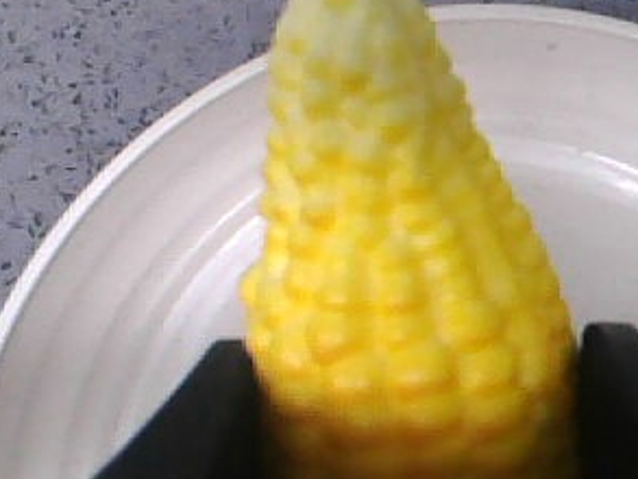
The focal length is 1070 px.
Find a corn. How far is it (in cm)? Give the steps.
Location: (410, 332)
Edges: (250, 351), (565, 309)
Span in the image = √((565 - 250)² + (351 - 309)²) = 318 px
Real span ≈ 3.3 cm
Depth = focal length × real span / span in the image = 1070 × 3.3 / 318 = 11.1 cm
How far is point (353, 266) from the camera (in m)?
0.10
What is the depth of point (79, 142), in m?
0.24
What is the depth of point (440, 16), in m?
0.21
